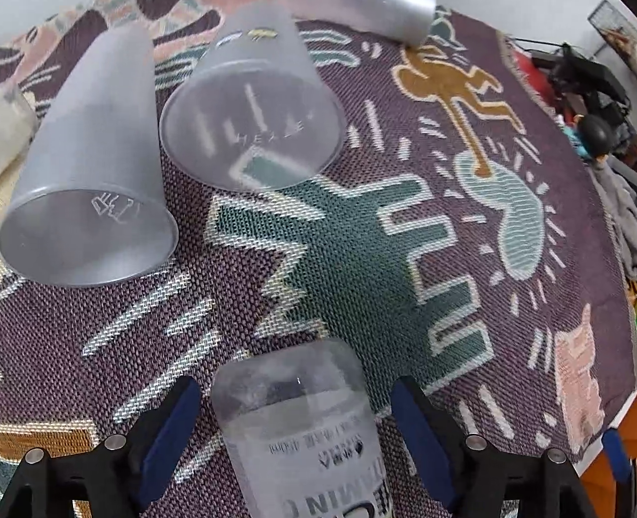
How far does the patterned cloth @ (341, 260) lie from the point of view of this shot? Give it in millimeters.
170 mm.
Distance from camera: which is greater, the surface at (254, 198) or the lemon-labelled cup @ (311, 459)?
The surface at (254, 198).
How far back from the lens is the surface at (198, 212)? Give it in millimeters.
161 mm.
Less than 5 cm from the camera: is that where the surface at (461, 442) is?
No.
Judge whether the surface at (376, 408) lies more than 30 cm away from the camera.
No.
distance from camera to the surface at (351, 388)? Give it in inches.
3.6 in.
